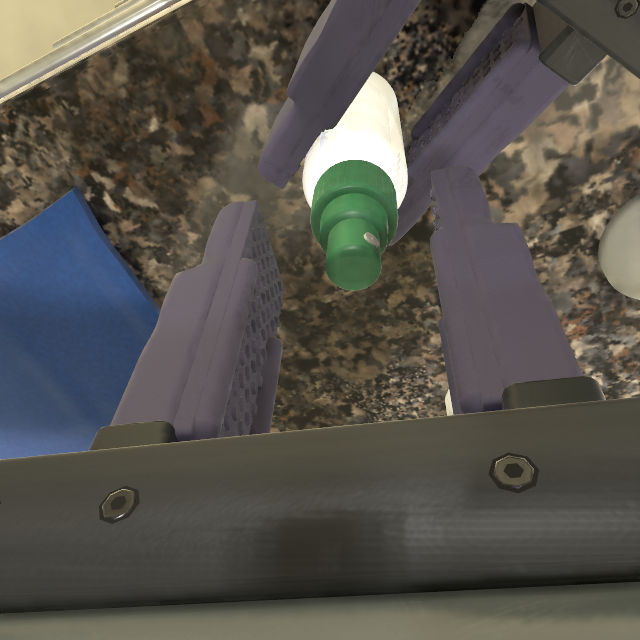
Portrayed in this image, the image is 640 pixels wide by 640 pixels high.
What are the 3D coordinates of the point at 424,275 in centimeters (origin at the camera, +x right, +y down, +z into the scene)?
(4.8, -2.0, 27.0)

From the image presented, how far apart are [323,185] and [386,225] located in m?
0.02

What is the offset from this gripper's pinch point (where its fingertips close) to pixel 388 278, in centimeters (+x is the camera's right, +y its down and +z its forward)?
(2.3, 0.3, 12.0)

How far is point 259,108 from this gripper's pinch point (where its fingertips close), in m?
0.10

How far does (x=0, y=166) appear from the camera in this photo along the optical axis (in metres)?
0.25

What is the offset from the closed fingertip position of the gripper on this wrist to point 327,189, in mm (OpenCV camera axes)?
(-6, -11, -1)

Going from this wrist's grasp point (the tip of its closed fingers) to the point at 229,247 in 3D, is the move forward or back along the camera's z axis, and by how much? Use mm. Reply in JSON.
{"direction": "back", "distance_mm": 22}

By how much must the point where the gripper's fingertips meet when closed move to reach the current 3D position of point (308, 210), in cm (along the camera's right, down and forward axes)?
(-1.3, -2.5, 10.1)

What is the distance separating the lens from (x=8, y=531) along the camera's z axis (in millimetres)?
67

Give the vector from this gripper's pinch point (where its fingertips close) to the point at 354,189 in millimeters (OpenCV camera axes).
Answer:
(1, -11, -3)

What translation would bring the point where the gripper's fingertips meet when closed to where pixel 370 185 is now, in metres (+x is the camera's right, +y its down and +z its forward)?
(0.005, -0.012, -0.003)

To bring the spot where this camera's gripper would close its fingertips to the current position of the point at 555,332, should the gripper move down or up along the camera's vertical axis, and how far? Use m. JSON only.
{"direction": "down", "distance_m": 0.024}

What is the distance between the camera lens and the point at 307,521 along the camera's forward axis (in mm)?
60

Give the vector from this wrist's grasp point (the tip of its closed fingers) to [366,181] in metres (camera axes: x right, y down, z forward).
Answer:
(0.004, -0.013, -0.003)

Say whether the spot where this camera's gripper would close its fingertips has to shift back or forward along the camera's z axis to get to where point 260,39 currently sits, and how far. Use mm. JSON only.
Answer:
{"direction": "forward", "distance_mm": 59}

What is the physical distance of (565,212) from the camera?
24.7 centimetres

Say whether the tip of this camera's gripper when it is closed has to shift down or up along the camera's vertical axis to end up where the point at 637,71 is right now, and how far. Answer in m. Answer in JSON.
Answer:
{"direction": "up", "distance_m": 0.034}

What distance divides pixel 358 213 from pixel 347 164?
0.83 inches

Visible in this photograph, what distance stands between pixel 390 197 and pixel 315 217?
0.02 m

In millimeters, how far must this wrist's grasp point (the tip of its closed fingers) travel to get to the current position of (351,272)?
17
